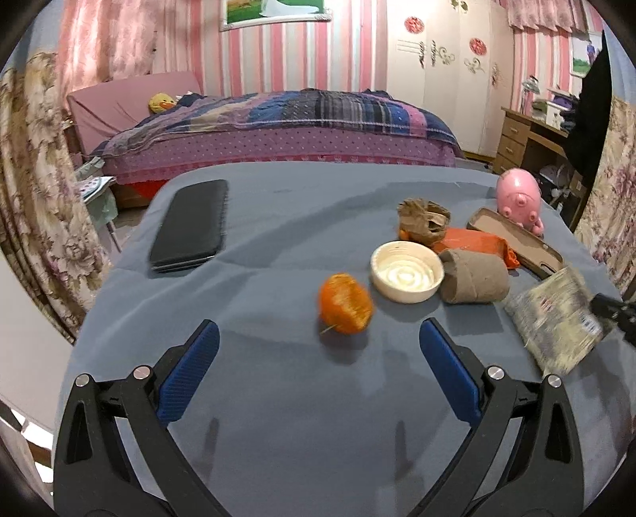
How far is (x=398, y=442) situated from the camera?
0.10m

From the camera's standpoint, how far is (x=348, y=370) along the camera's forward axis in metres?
0.14

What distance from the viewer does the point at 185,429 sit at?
102 millimetres

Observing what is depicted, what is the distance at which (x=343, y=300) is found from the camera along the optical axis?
15.6 centimetres

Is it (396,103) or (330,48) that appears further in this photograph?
(330,48)

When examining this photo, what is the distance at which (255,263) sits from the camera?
209 mm

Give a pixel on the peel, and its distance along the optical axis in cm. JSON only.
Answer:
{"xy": [345, 302], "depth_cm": 15.4}

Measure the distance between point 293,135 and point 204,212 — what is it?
3.002 ft

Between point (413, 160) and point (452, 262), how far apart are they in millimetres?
1074

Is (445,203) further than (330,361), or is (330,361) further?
(445,203)

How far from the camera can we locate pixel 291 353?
0.15 meters

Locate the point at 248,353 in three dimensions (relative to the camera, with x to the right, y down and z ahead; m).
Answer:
(-0.046, 0.066, 0.147)

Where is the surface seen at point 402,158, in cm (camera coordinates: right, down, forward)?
(40.4, -45.0, 106.6)

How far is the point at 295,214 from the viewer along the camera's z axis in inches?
9.84

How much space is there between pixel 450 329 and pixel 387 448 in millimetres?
98

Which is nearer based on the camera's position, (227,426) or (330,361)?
(227,426)

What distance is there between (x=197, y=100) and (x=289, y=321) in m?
2.79

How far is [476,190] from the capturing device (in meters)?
0.32
